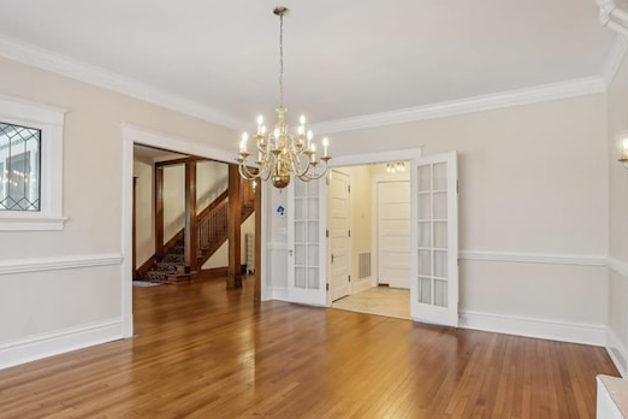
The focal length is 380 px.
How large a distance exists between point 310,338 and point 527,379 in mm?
2117

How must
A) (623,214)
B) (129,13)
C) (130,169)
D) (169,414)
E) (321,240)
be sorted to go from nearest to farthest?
(169,414), (129,13), (623,214), (130,169), (321,240)

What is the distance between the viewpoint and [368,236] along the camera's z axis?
8.05m

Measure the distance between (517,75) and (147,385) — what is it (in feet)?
15.5

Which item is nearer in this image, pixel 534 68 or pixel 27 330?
pixel 27 330

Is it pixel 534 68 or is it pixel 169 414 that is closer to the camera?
pixel 169 414

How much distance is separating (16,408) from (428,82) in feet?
15.8

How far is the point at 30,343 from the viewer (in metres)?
3.41

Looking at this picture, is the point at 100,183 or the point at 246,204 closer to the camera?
the point at 100,183

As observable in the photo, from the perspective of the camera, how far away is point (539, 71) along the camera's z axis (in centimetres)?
421

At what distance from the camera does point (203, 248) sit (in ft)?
31.1

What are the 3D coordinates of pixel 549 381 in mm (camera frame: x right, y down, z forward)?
(1953, 1434, 3237)

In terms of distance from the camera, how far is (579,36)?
3495 mm

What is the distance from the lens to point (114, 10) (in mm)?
2892

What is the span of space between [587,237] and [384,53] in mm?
3053

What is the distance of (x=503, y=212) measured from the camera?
4.85 m

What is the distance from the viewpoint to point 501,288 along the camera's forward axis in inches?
190

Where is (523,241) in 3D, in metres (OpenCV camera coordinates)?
(2.52, 0.39, 4.72)

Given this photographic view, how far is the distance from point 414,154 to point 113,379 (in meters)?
4.44

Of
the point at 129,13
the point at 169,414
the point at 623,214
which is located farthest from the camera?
the point at 623,214

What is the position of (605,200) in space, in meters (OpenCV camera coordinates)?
(3.14, -0.09, 4.31)

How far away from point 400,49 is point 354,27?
63 cm

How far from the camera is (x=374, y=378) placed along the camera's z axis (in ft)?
10.6
